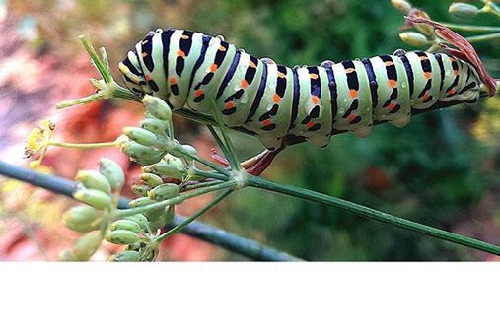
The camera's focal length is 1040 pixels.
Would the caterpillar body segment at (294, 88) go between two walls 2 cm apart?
yep
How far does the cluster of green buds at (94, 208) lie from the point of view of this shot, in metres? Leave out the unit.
0.108
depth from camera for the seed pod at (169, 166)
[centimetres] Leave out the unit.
11.6
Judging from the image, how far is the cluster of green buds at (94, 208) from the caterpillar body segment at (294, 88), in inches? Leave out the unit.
1.3
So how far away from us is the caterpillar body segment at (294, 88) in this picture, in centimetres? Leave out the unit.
13.0
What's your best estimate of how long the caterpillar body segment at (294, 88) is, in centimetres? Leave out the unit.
4.5
